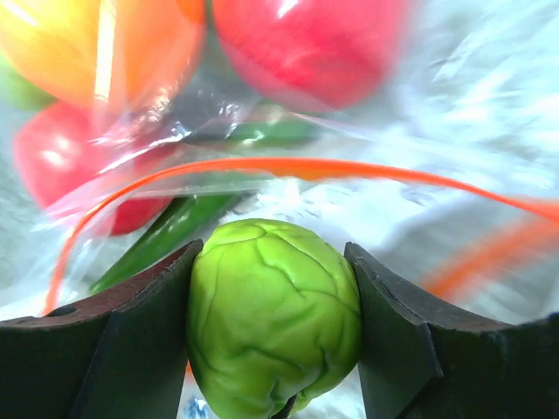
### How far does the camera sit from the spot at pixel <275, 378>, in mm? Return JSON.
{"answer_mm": 97}

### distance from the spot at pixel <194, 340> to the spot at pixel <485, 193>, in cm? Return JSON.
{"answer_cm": 16.3}

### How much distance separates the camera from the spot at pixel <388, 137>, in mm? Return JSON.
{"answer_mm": 190}

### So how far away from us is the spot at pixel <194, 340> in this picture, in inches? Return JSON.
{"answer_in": 4.2}

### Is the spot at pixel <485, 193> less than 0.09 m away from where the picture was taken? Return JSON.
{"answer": false}

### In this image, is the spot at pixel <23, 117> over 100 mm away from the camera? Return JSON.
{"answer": true}

